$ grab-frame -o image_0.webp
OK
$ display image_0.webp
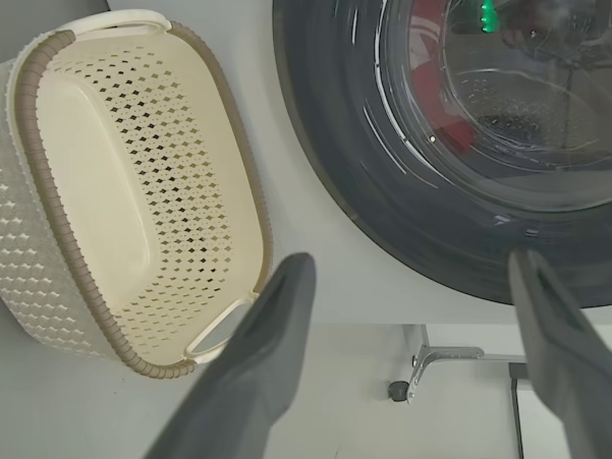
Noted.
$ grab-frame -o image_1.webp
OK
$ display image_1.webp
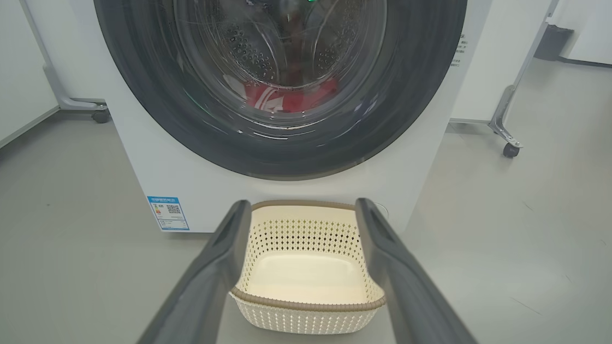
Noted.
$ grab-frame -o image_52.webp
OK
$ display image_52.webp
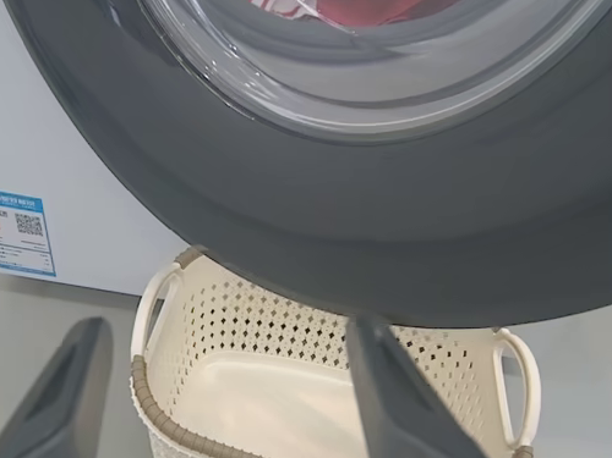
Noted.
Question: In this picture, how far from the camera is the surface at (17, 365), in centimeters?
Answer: roughly 49.8 centimeters

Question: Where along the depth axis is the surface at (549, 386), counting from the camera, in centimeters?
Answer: roughly 59.6 centimeters

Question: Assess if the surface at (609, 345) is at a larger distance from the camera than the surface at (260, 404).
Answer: yes

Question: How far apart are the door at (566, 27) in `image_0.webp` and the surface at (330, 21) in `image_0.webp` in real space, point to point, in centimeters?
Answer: roughly 19.2 centimeters

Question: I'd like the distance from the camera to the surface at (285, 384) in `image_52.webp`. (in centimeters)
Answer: roughly 53.3 centimeters

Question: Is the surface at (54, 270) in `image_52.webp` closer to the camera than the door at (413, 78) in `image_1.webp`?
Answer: no

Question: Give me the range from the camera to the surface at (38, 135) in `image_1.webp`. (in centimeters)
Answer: roughly 86.1 centimeters

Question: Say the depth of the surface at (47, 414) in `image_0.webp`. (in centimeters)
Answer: roughly 49.4 centimeters

